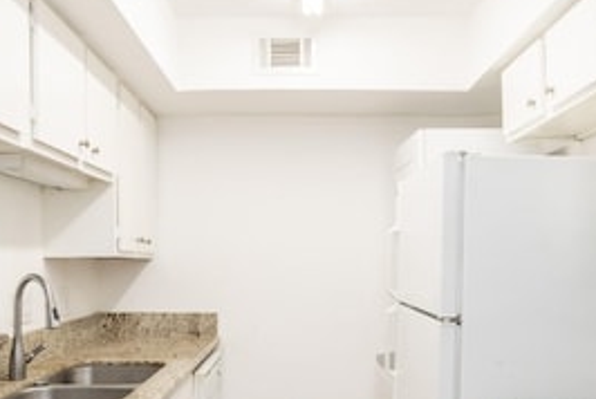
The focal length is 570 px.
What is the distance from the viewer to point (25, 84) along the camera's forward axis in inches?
67.7

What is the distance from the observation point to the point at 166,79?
8.91 ft

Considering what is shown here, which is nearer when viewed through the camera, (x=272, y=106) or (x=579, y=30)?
(x=579, y=30)

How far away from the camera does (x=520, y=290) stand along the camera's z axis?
171 centimetres

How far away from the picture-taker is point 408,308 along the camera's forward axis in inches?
83.6

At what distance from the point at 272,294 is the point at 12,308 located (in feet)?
4.80

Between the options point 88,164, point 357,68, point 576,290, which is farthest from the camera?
point 357,68

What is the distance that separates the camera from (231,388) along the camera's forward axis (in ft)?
10.4

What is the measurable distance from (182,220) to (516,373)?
211cm

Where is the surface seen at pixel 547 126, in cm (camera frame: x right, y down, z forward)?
(95, -26, 225)

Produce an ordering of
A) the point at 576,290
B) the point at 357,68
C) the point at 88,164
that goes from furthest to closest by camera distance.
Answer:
the point at 357,68 > the point at 88,164 > the point at 576,290

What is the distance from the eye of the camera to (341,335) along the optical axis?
3192 mm

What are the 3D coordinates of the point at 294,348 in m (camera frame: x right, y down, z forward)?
(-0.03, 0.87, 3.19)

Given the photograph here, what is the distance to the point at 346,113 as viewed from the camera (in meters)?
3.30

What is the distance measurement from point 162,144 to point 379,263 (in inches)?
56.1

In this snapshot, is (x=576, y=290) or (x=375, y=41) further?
(x=375, y=41)

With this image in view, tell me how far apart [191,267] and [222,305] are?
0.28 meters

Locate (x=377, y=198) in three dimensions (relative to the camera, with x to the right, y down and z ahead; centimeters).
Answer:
(45, 2, 328)

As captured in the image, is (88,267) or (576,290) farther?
(88,267)

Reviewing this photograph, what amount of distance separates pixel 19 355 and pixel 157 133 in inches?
65.3

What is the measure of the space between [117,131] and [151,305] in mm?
1103

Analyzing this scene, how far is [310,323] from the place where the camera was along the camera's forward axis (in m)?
3.20

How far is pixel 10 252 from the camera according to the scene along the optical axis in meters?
2.16
